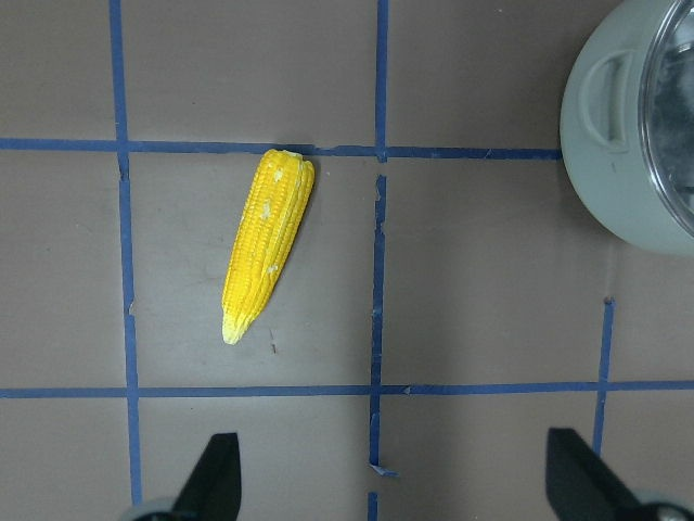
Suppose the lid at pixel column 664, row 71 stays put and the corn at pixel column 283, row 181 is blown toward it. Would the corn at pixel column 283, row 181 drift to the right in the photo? yes
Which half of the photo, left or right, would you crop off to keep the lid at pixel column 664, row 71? left
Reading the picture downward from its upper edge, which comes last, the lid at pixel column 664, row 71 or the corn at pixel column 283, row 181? the corn
